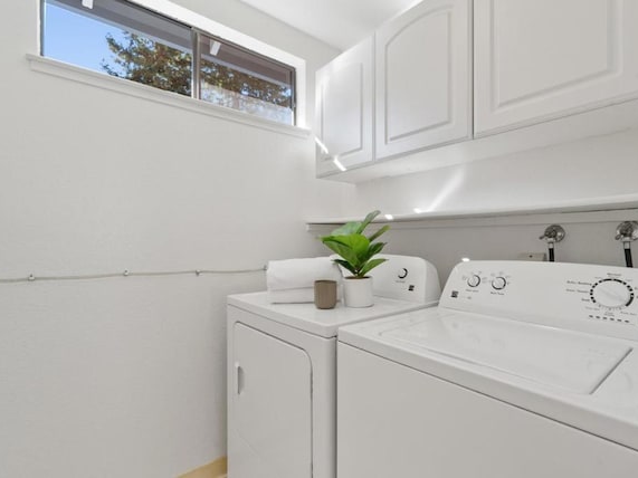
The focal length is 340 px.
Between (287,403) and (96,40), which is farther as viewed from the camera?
(96,40)

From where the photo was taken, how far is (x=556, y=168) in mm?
1313

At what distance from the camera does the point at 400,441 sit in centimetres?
79

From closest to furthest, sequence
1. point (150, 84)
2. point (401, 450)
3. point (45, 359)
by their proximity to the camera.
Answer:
point (401, 450)
point (45, 359)
point (150, 84)

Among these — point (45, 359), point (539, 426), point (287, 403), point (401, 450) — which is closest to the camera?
point (539, 426)

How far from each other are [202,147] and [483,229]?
1440 millimetres

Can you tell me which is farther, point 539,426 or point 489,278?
point 489,278

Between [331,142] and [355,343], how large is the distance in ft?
4.04

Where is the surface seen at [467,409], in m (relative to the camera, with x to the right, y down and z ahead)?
(0.30, 0.35, 0.67)

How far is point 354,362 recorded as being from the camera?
0.94m

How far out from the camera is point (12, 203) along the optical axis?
131 cm

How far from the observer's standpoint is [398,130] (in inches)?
58.9

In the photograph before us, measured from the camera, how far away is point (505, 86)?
112cm

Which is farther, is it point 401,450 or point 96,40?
point 96,40

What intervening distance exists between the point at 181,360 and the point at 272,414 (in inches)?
26.1

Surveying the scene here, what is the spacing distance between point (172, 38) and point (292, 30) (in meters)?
0.71

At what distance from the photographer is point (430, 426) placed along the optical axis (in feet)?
2.40

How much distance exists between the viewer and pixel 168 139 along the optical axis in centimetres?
164

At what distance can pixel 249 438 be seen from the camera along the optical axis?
1401 millimetres

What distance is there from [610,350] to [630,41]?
806 millimetres

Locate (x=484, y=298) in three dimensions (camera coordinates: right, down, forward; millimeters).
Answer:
(598, 216, 1191)

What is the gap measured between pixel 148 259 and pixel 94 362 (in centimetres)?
48

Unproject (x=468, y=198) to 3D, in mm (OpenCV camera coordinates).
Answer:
(731, -199, 1611)
